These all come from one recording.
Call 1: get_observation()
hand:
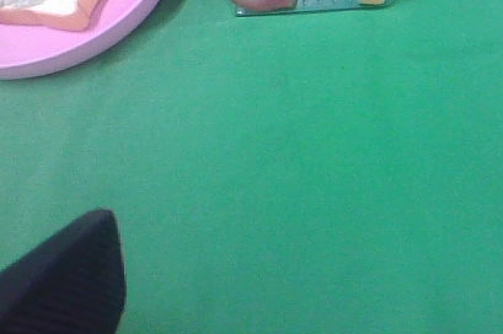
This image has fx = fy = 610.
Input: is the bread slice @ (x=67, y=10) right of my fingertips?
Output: no
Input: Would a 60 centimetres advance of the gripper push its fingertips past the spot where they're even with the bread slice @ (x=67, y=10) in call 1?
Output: yes
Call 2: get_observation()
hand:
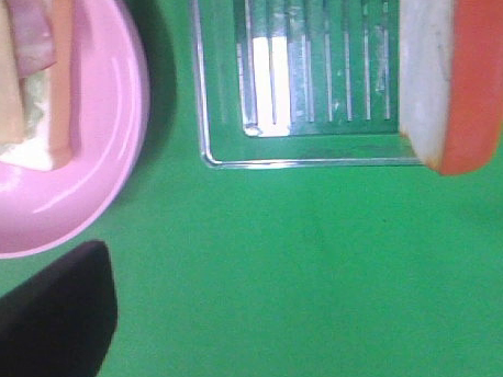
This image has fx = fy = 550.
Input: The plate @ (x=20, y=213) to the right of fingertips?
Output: no
